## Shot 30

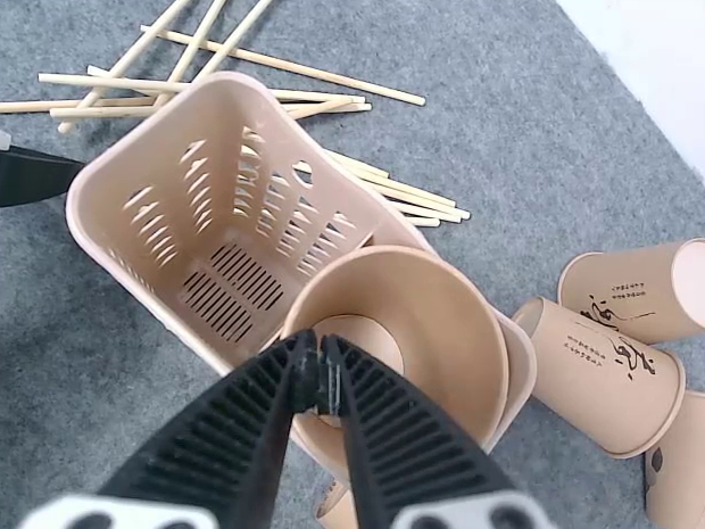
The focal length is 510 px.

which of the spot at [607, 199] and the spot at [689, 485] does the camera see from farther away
The more distant is the spot at [607, 199].
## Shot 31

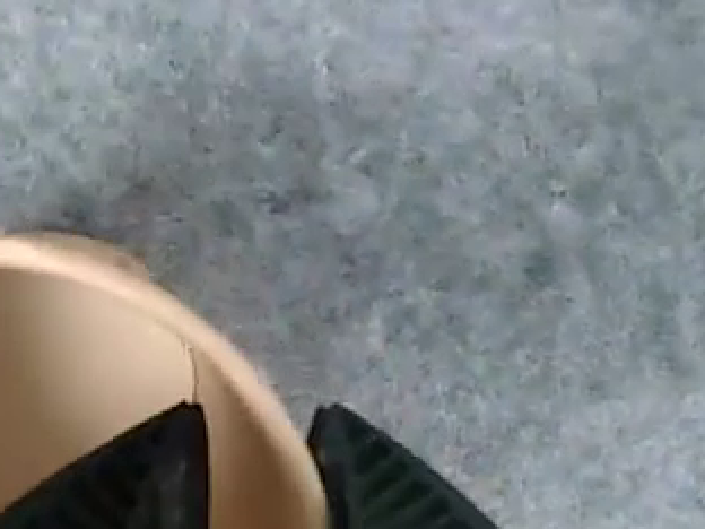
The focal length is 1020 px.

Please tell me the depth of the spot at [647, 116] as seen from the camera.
Its depth is about 217 mm.
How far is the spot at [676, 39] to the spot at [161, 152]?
I'd say 106 mm.
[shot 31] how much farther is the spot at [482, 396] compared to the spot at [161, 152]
Roughly 34 mm farther from the camera.
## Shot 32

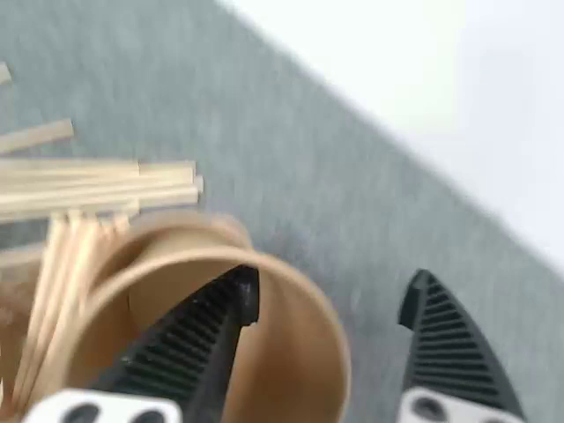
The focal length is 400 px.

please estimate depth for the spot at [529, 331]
Approximately 451 mm.
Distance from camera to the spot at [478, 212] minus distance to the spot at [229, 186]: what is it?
Close to 93 mm.
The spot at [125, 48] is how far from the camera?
I'd estimate 411 mm.
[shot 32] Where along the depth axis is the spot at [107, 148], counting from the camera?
The depth is 365 mm.
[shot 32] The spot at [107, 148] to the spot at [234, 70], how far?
It's about 168 mm.
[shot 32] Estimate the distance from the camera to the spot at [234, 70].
About 450 mm.
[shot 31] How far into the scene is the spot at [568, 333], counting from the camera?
It's roughly 224 mm from the lens.
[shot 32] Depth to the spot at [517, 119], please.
About 415 mm.
